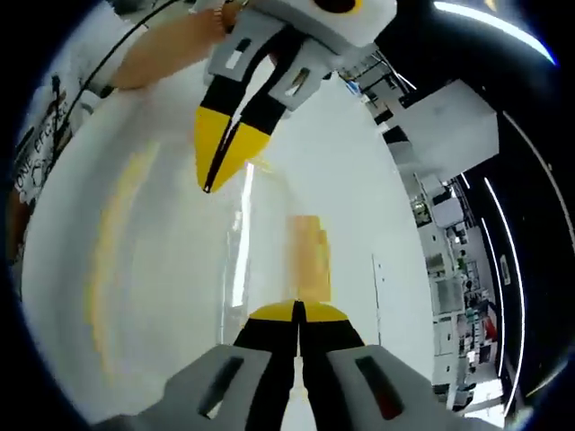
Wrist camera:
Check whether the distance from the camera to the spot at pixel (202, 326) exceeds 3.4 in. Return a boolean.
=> true
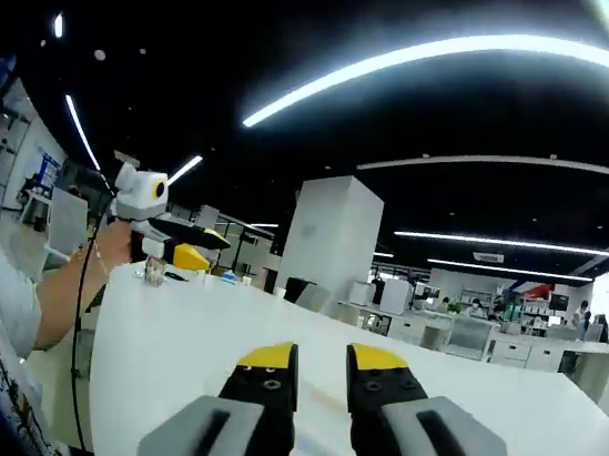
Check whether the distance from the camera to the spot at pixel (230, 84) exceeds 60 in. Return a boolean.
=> true
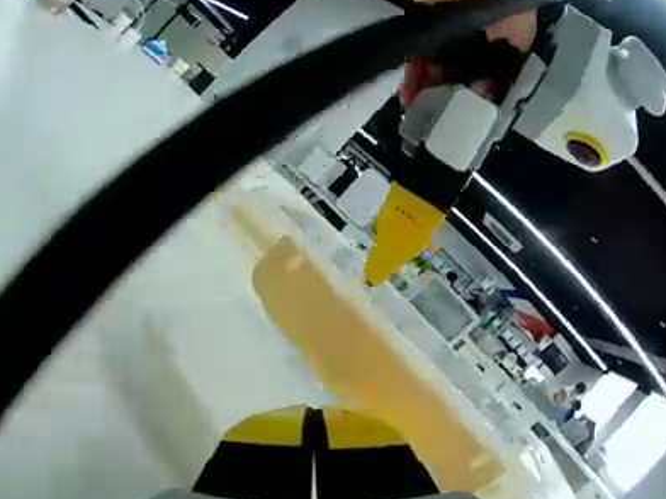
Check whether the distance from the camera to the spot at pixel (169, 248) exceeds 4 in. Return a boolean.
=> true
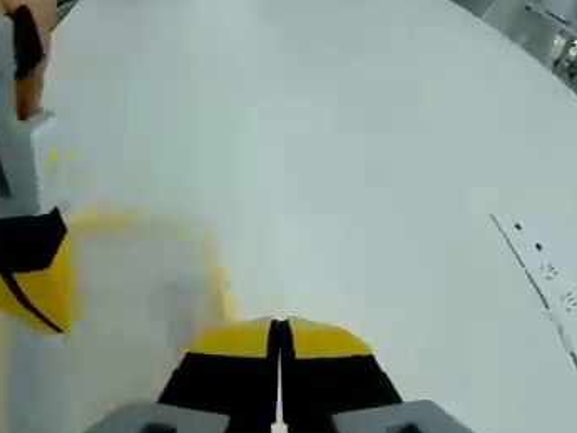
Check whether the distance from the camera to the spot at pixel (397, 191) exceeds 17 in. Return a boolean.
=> false
